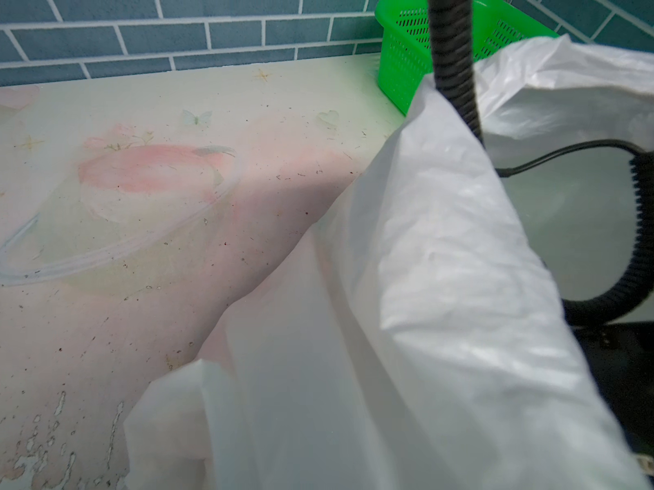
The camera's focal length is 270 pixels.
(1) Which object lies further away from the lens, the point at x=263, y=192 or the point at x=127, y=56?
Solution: point at x=127, y=56
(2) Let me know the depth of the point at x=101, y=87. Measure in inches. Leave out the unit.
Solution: 15.1
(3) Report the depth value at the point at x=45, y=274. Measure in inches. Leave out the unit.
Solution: 9.5
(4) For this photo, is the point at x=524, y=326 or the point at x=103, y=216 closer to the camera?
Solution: point at x=524, y=326
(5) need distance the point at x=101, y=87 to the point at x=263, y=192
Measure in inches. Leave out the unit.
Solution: 11.4
